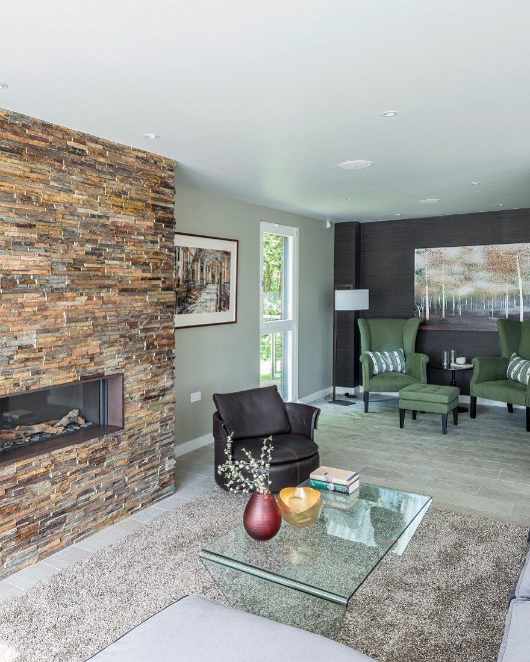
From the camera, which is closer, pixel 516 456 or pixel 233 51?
pixel 233 51

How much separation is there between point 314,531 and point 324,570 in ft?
1.20

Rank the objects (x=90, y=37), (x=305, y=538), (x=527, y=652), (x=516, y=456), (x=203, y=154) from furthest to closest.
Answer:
(x=516, y=456) > (x=203, y=154) > (x=305, y=538) > (x=90, y=37) > (x=527, y=652)

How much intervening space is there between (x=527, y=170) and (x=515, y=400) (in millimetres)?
2501

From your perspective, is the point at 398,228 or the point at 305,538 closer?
the point at 305,538

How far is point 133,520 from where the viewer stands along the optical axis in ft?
11.7

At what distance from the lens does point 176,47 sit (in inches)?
83.7

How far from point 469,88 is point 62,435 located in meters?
3.03

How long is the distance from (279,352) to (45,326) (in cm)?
388

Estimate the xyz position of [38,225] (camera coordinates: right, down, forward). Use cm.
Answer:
(-127, -59, 298)

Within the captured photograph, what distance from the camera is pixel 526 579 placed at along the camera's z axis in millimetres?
1969

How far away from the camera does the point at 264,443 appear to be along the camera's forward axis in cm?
373

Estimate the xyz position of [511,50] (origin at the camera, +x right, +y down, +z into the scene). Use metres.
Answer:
(1.01, -1.15, 2.17)

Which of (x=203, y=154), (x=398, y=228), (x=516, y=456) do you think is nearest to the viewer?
(x=203, y=154)

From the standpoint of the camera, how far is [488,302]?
6.84 m

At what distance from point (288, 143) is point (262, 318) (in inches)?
114

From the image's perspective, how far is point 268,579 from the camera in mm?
2225

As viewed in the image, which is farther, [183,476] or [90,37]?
[183,476]

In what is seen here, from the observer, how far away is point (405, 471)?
4531mm

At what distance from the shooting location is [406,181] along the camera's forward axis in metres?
4.76

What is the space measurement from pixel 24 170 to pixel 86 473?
1818mm

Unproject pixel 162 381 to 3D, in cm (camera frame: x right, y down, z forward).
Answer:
(-75, 37, 390)

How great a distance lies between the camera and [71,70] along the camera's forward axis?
92.0 inches
